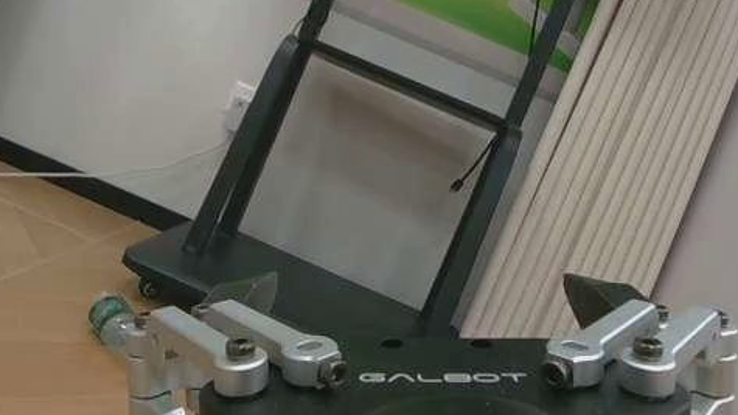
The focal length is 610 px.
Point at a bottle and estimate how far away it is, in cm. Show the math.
Pixel: (111, 316)
Endpoints: (100, 340), (121, 297)
Span in the image = √((121 − 100)² + (340 − 297)²) = 48 px
Actual span ≈ 7.2 cm
Distance from the camera = focal length × actual span / span in the image = 610 × 7.2 / 48 = 91.5 cm
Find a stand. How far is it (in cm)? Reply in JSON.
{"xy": [193, 257], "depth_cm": 123.1}
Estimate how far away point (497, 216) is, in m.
1.52
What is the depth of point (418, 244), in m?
1.56
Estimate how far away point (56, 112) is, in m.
1.57
